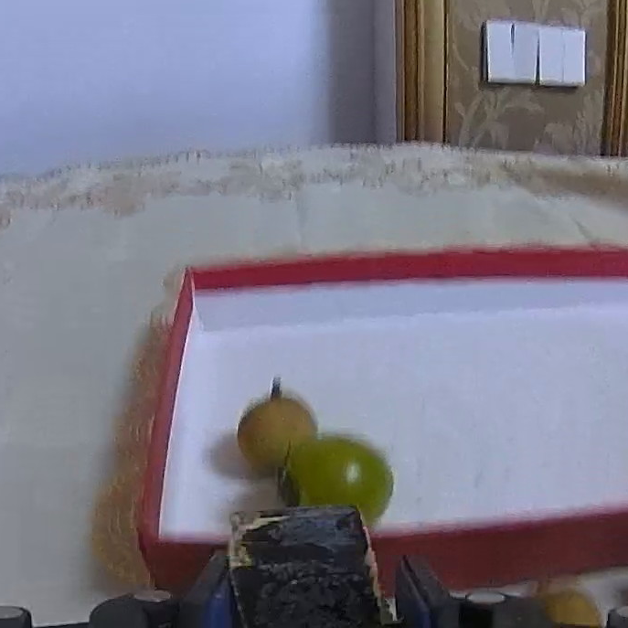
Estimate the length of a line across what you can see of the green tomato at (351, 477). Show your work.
Actual size ≈ 3.4 cm
Edge pixels: (286, 462), (392, 487)
Apparent size = √((392 − 286)² + (487 − 462)²) = 109 px
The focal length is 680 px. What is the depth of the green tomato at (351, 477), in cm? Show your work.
Distance = focal length × actual size ÷ apparent size = 680 × 3.4 ÷ 109 = 21.2 cm
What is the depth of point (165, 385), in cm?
24.4
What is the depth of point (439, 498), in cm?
23.6
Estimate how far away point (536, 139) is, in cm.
96.2
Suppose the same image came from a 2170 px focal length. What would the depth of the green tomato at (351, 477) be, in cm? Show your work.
Distance = focal length × actual size ÷ apparent size = 2170 × 3.4 ÷ 109 = 67.7 cm
